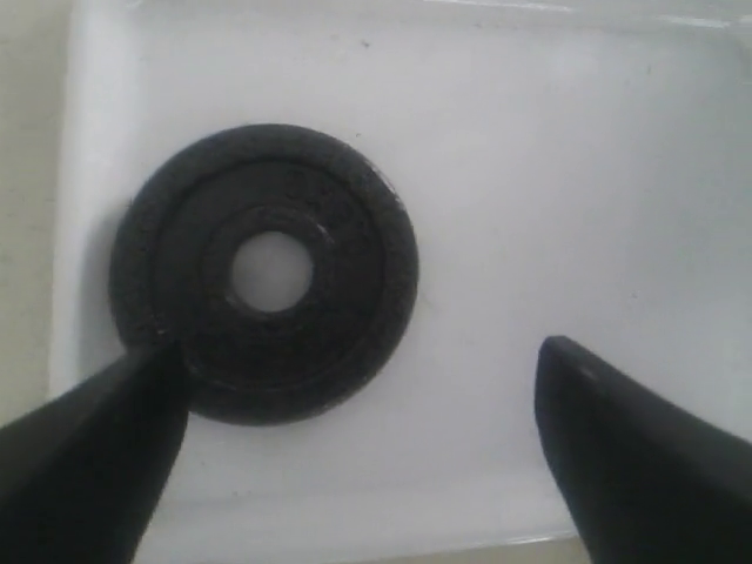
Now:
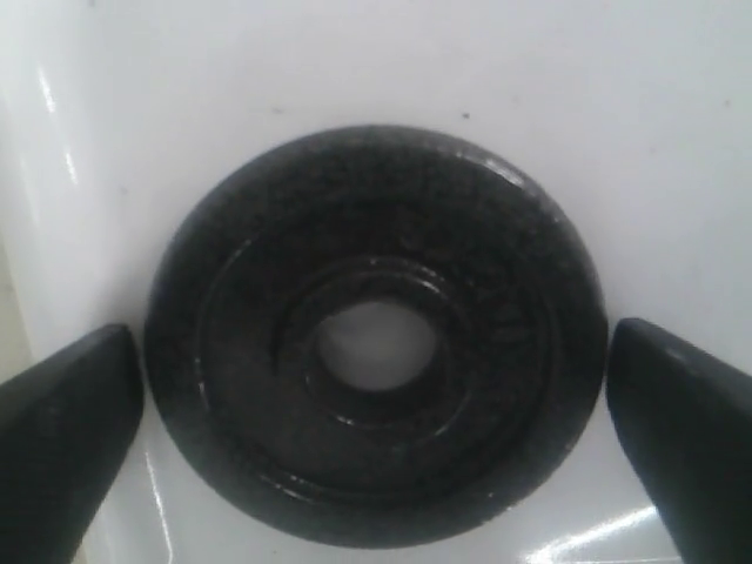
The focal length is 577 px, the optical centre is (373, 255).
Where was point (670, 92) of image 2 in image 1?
[448, 124]
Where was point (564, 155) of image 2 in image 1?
[392, 158]
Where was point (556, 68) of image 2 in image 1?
[383, 110]
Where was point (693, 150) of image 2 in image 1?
[467, 157]
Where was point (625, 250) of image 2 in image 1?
[436, 216]
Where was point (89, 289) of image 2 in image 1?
[81, 237]
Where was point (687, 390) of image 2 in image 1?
on the gripper
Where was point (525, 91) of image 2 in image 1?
[367, 121]
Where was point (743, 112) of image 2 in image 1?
[491, 136]
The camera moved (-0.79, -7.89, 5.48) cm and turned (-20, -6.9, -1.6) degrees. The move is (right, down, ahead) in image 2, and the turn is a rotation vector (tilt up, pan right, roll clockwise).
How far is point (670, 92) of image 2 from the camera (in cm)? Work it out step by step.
Match in image 1: (448, 124)
Lens distortion: small
Corrected for the turn = (448, 124) rotated by (20, 6.9, 1.6) degrees = (547, -120)
Shift in y = -120 − 92 = -212 px
Pixels from centre = -120 − 255 = -375 px
Depth = (focal length × move down − pixels from centre × move ahead) ÷ shift = (577 × (-7.89) − (-375) × 5.48) ÷ (-212) = (-4552.53 − (-2055)) ÷ (-212) = -2497.53 ÷ (-212) = 11.8 cm
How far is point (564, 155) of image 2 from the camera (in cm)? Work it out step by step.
Match in image 1: (392, 158)
Lens distortion: small
Corrected for the turn = (392, 158) rotated by (20, 6.9, 1.6) degrees = (477, -73)
Shift in y = -73 − 155 = -228 px
Pixels from centre = -73 − 255 = -328 px
Depth = (focal length × move down − pixels from centre × move ahead) ÷ shift = (577 × (-7.89) − (-328) × 5.48) ÷ (-228) = (-4552.53 − (-1797.44)) ÷ (-228) = -2755.09 ÷ (-228) = 12.1 cm
